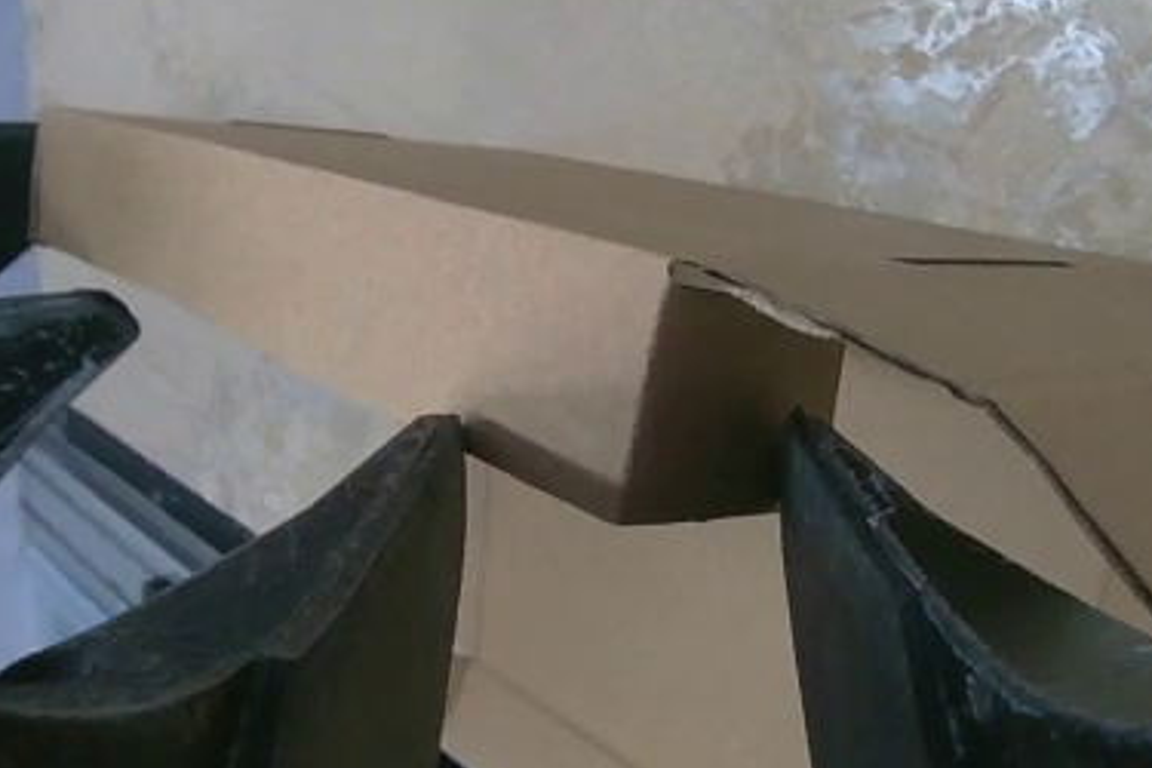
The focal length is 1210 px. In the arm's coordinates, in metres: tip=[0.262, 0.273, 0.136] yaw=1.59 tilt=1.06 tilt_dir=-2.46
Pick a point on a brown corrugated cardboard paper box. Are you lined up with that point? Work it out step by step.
Brown corrugated cardboard paper box: at (640, 723)
Going straight down, the gripper lands at: (621, 440)
Offset right in the picture ≈ -0.129 m
Offset up in the picture ≈ -0.125 m
Picture right, in the arm's axes = (cos(yaw), sin(yaw)) = (cos(1.59), sin(1.59)) = (-0.019, 1.000)
Picture up, in the arm's axes = (-sin(yaw), cos(yaw)) = (-1.000, -0.019)
Move = offset right * picture right + offset up * picture up = -0.129 * (-0.019, 1.000) + (-0.125) * (-1.000, -0.019) = (0.127, -0.127) m
New position = tip + move = (0.262, 0.273) + (0.127, -0.127) = (0.389, 0.146) m
Length of the move = sqrt(0.127^2 + (-0.127)^2) = 0.180 m
Lined up (within 0.02 m)? 0.180 >= 0.02, so no
